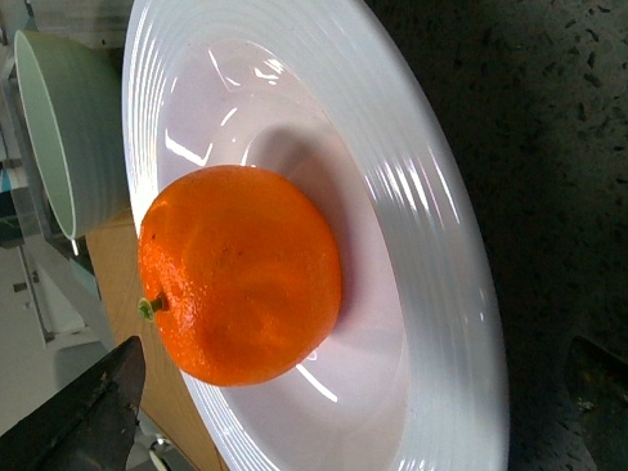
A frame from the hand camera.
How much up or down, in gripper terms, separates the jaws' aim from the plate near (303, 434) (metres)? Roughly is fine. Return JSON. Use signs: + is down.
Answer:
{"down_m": 0.09}
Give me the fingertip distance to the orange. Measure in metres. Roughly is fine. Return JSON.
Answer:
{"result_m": 0.05}
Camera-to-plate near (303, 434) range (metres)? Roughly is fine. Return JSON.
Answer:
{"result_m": 0.19}
